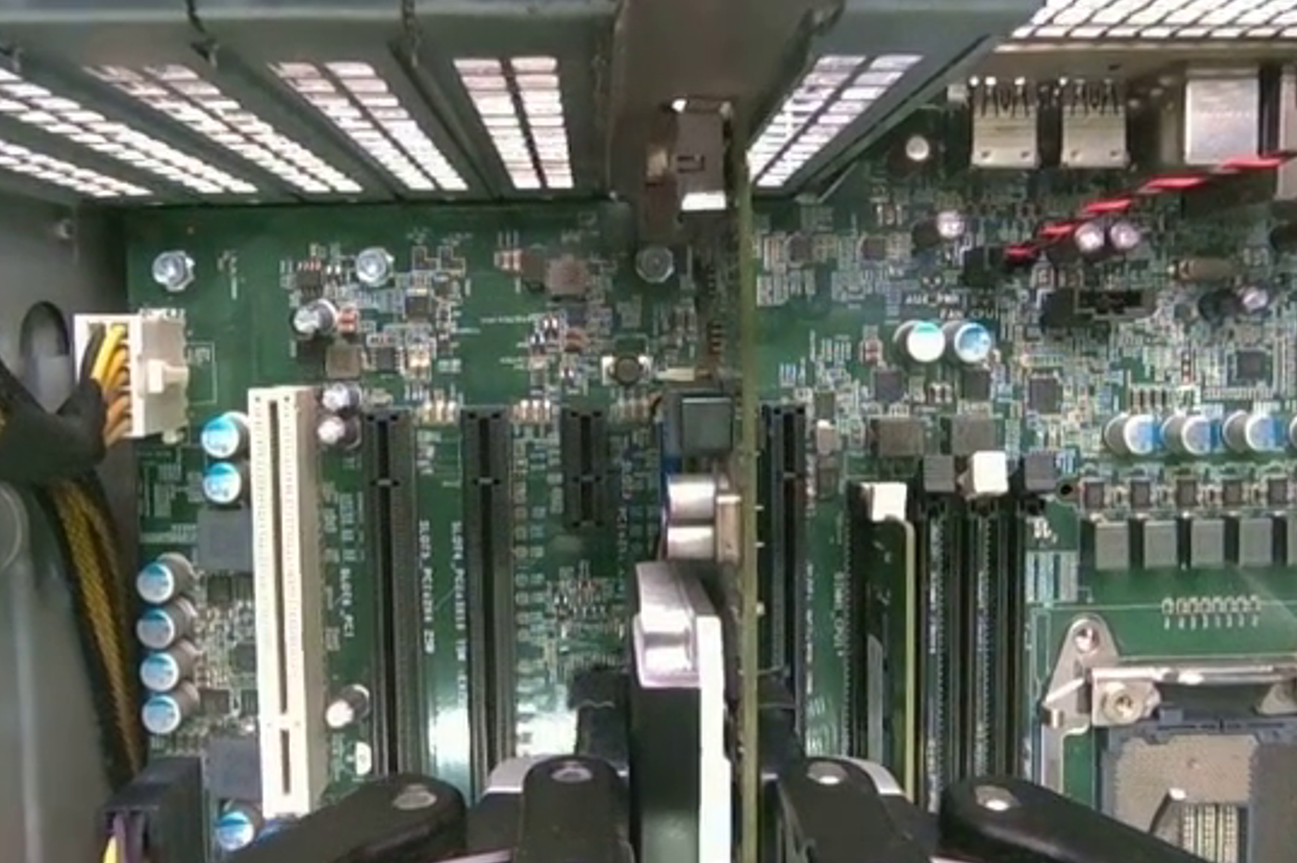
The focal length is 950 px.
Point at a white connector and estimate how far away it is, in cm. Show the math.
Position in the image: (155, 333)
Edges: (129, 315), (134, 437)
Size in pixels = sqrt((134 - 129)^2 + (437 - 315)^2) = 122 px
Real size ≈ 2.3 cm
Depth = focal length * real size / size in pixels = 950 * 2.3 / 122 = 17.9 cm
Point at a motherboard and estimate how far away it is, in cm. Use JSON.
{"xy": [1076, 490], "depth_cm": 20.3}
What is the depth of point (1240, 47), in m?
0.165
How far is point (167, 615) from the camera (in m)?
0.192
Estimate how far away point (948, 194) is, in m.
0.199
